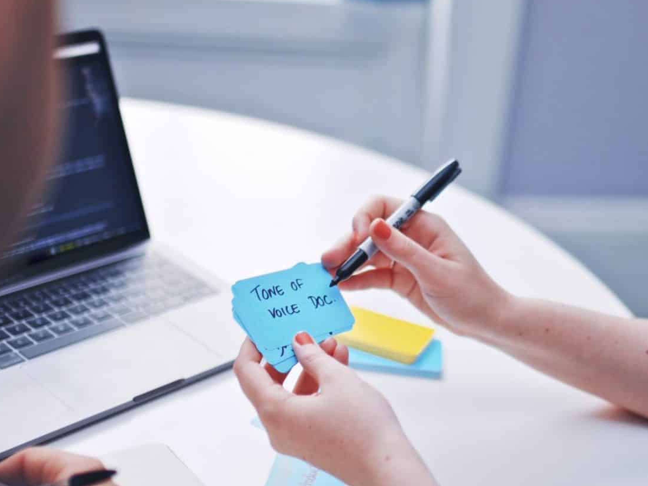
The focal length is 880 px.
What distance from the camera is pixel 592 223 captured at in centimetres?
235

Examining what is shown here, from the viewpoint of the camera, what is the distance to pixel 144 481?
74 centimetres

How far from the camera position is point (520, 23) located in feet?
6.85

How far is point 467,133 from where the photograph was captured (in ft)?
7.14

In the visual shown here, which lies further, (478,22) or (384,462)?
(478,22)

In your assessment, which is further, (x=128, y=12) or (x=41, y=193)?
(x=128, y=12)

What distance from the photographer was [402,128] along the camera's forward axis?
228 centimetres

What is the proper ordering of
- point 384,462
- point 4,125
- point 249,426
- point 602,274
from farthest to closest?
point 602,274 > point 249,426 > point 384,462 > point 4,125

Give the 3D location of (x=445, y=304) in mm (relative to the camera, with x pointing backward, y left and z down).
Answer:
(-934, -130, 66)

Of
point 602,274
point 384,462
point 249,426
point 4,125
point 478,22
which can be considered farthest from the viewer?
point 602,274

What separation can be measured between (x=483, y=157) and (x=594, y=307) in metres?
1.20

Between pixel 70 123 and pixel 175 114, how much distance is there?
0.57 m

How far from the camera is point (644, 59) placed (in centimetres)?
216

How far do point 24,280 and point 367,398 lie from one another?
18.1 inches

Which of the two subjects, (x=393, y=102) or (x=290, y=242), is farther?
(x=393, y=102)

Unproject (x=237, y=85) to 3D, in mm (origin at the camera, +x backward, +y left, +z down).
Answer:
(-2210, 212, -390)

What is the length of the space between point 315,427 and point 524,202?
1.73 metres

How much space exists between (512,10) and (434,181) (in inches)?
47.8

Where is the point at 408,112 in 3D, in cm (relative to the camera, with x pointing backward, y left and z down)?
(-226, -22, -34)

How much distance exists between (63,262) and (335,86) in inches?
51.8

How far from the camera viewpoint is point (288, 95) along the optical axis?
7.34 feet

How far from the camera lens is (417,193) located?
0.97 meters

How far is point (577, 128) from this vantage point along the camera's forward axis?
223cm
